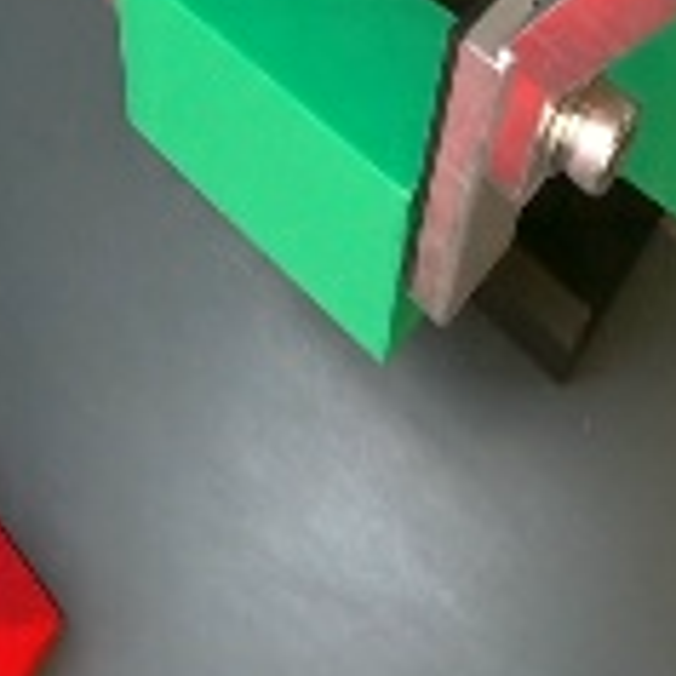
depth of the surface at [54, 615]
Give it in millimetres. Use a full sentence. The surface at [54, 615] has a depth from the camera of 240 mm.
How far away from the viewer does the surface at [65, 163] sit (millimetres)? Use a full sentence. Relative to the camera, the surface at [65, 163] sits at a depth of 264 mm.
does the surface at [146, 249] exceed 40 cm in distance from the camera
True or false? false
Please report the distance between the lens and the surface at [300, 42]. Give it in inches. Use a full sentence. The surface at [300, 42] has a depth from the camera of 5.8 in.
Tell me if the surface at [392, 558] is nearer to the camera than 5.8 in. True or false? false
